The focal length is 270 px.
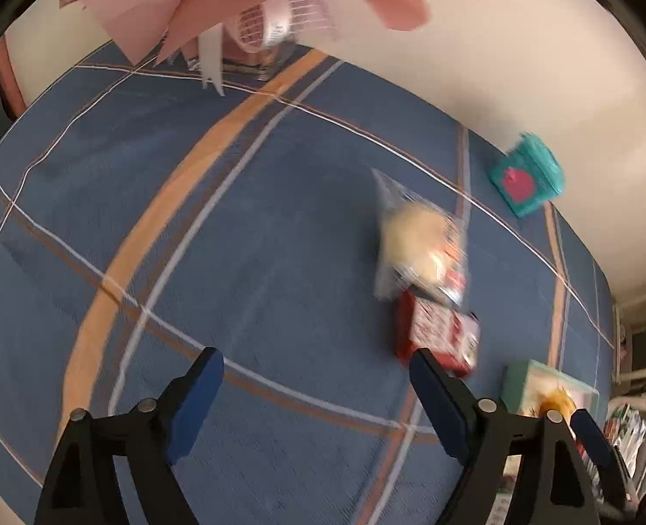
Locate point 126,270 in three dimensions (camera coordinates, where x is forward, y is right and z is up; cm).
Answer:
(14.6, -13.4, -0.3)

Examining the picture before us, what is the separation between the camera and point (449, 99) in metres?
0.30

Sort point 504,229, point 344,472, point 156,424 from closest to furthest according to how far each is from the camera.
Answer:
1. point 156,424
2. point 344,472
3. point 504,229

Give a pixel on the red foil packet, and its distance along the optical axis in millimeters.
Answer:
(438,335), 165 millimeters

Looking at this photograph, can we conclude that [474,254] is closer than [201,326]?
No

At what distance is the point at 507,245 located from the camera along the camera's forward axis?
0.25m

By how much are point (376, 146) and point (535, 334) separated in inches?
10.52

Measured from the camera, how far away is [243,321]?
15.8cm

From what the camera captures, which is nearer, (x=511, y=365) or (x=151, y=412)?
(x=151, y=412)

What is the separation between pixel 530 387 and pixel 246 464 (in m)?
0.25

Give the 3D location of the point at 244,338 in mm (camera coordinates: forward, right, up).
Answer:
(155, -48, -47)

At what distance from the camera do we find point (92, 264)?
0.454ft

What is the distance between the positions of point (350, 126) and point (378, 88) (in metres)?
0.11

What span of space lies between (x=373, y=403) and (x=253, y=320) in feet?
0.33

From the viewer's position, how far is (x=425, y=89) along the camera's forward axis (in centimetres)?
29.9

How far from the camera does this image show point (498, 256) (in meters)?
0.24

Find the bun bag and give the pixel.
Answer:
[422, 238]

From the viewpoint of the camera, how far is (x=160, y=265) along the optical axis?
0.505 feet

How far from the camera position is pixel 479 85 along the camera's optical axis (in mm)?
257
